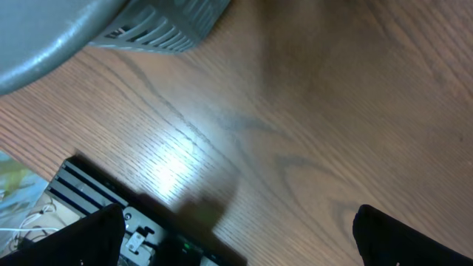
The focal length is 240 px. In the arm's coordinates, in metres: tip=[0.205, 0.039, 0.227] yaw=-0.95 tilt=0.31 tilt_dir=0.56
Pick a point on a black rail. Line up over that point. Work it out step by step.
Black rail: at (97, 196)
Going straight down, the gripper lands at: (234, 132)
Offset right in the picture ~ -0.192 m
Offset up in the picture ~ -0.091 m
Picture right, in the arm's axes = (cos(yaw), sin(yaw)) = (cos(-0.95), sin(-0.95)) = (0.582, -0.813)
Picture up, in the arm's axes = (-sin(yaw), cos(yaw)) = (0.813, 0.582)
Move = offset right * picture right + offset up * picture up = -0.192 * (0.582, -0.813) + (-0.091) * (0.813, 0.582) = (-0.186, 0.103) m
Goal = tip + move = (0.205, 0.039) + (-0.186, 0.103) = (0.019, 0.142) m
Length of the move = sqrt((-0.186)**2 + 0.103**2) = 0.213 m
Lined up before the move (within 0.02 m)? 0.213 >= 0.02, so no
